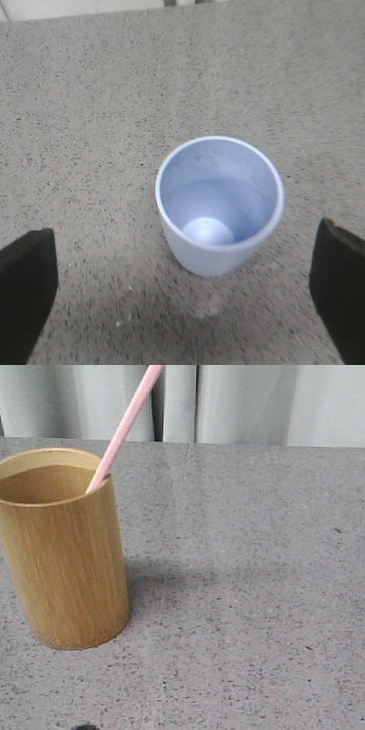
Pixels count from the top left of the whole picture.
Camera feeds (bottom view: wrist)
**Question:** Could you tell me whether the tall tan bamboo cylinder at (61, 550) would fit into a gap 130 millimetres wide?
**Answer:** yep

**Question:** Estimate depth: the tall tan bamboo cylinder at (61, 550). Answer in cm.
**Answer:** approx. 34.8 centimetres

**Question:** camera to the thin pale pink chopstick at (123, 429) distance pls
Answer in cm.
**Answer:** approx. 33.3 centimetres

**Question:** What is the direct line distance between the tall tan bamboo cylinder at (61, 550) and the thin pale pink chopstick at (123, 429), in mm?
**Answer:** approx. 86 millimetres

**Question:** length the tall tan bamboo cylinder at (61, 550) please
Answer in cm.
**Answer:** approx. 14.6 centimetres

